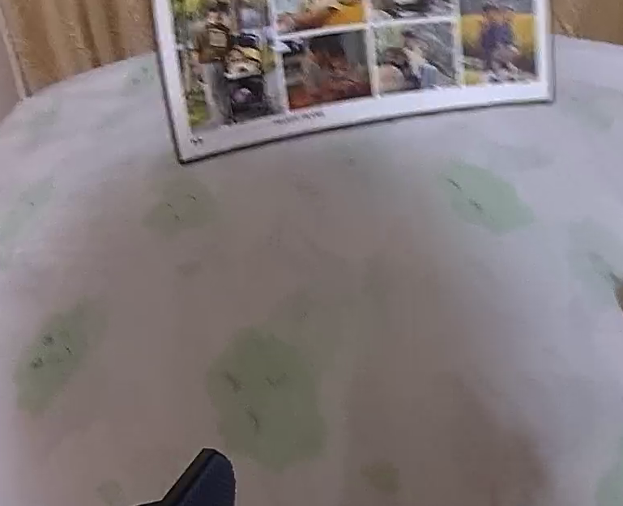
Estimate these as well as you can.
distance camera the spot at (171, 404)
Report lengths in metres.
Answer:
About 0.20m from the camera.
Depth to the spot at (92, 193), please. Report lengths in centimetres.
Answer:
Roughly 34cm.
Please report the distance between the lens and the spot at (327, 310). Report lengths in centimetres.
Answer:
22cm from the camera.
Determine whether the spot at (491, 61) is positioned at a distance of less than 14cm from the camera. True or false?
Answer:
False.
